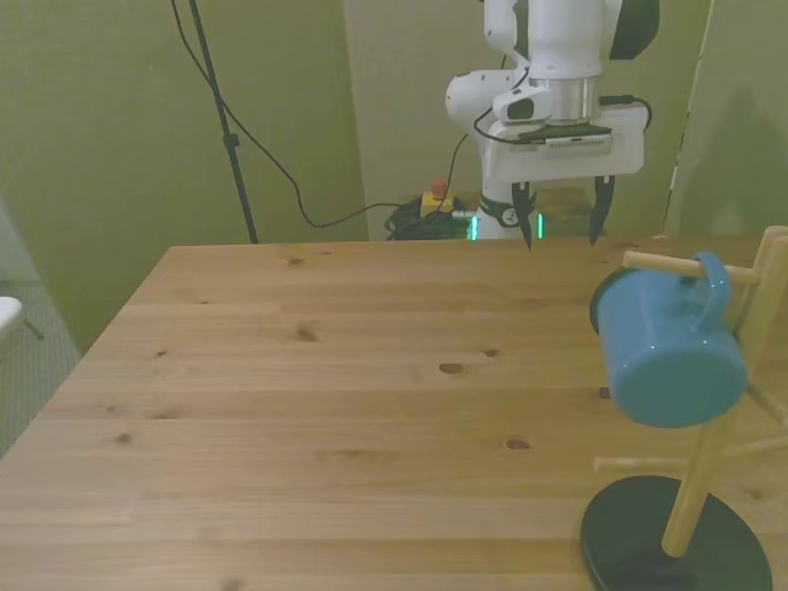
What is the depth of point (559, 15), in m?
0.623
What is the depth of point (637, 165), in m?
0.719
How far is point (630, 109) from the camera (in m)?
0.703
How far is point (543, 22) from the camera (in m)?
0.635
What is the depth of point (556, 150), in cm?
71.2
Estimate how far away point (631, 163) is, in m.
0.718
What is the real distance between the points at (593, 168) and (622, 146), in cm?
4.2
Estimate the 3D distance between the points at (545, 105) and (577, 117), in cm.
4.0
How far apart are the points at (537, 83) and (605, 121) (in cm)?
9.8
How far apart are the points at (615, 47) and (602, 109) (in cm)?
8.6
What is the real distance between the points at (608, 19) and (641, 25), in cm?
4.1
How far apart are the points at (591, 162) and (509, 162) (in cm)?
10.2
